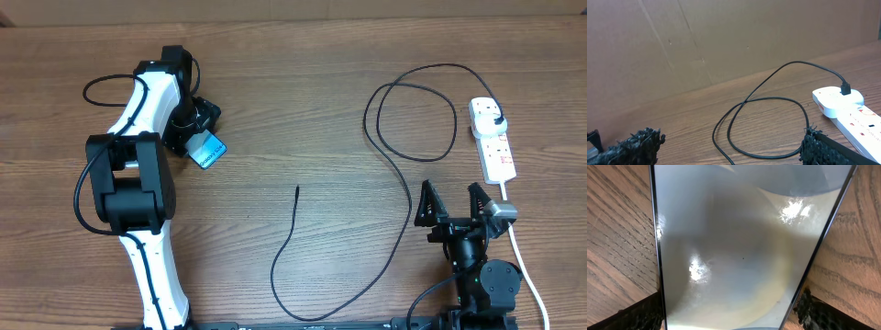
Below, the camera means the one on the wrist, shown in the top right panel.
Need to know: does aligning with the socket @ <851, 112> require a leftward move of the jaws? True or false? False.
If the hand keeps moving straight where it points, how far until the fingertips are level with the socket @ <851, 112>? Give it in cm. ~15.2 centimeters.
